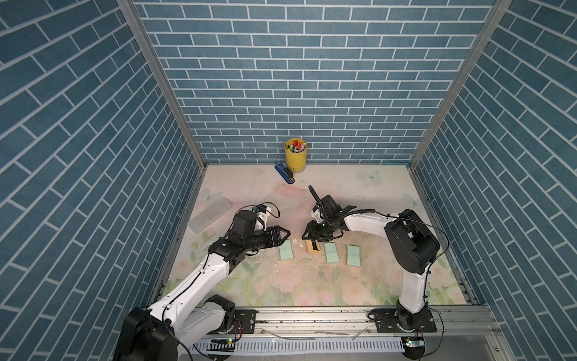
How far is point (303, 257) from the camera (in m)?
0.905
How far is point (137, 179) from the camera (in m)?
0.772
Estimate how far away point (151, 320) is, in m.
0.422
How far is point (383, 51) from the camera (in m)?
0.830
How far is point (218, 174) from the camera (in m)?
1.219
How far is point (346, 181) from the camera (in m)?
1.182
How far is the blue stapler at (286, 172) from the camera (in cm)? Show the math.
Actual size ≈ 15.3 cm
Edges: (277, 161), (294, 183)
Size in the image = √((294 − 277)² + (183 − 161)²) = 28 px
Focal length ≈ 220 px
Distance from the camera = focal length × actual size / size in the image = 220 × 15.3 / 28 = 120.2 cm
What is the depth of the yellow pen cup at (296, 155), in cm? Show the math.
Actual size ≈ 18.5 cm
Edges: (296, 137), (296, 173)
Size in the image = 173 − 137 = 36 px
Distance from the camera = focal length × actual size / size in the image = 220 × 18.5 / 36 = 113.1 cm
